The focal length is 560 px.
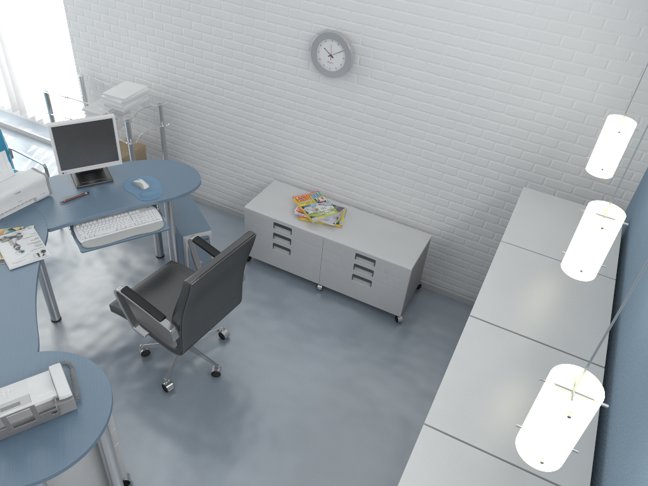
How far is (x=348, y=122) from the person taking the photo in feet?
12.1

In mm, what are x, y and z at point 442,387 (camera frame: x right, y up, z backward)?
(412, -505, -1960)

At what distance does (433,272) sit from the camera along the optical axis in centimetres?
402

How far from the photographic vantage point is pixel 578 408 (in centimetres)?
120

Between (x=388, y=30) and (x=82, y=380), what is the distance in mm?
2438

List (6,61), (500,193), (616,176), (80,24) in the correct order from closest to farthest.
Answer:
(616,176), (500,193), (80,24), (6,61)

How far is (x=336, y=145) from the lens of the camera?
3.82m

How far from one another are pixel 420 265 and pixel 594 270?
6.25ft

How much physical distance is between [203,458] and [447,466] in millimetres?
1609

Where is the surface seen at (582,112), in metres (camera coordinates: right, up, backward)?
(1.38, 0.69, -3.00)

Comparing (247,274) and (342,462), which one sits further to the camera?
(247,274)

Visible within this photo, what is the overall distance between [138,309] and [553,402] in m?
2.40

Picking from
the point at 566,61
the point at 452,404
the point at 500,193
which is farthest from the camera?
the point at 500,193

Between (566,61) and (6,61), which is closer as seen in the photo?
(566,61)

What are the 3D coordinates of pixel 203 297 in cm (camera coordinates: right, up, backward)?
(-60, -27, -281)

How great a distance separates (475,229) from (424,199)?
39 centimetres

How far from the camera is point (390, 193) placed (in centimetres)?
382

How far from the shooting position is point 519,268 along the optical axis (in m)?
2.52

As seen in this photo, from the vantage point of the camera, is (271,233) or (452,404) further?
(271,233)

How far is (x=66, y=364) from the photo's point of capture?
2.37 m

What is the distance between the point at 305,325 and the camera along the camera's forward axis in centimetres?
370

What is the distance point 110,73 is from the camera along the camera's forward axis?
4428mm

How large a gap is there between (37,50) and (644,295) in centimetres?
485
